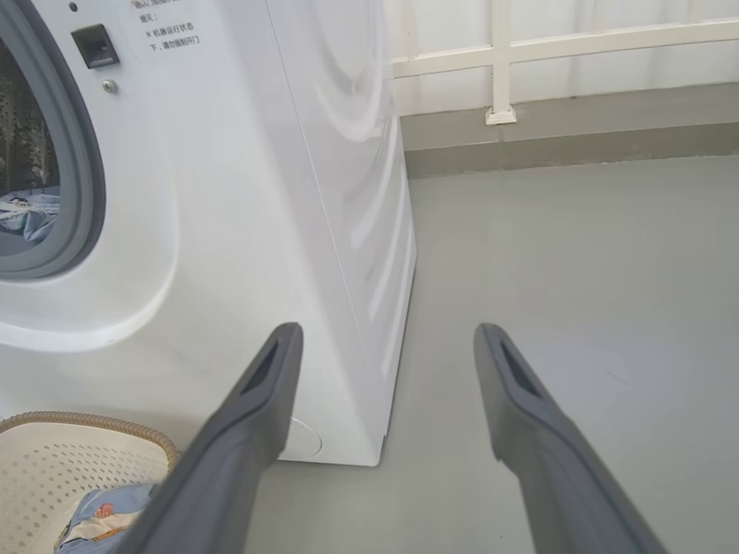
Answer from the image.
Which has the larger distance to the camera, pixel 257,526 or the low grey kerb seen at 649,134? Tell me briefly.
The low grey kerb seen at 649,134, by depth.
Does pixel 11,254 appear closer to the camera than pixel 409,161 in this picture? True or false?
true
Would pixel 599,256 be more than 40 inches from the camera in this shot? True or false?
false
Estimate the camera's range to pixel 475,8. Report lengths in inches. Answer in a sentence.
Pixel 475,8 sits about 35.1 inches away.
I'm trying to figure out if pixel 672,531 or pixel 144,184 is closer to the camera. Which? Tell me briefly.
Pixel 144,184, it seems.
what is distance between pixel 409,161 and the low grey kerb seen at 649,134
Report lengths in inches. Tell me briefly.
Close to 19.7 inches.
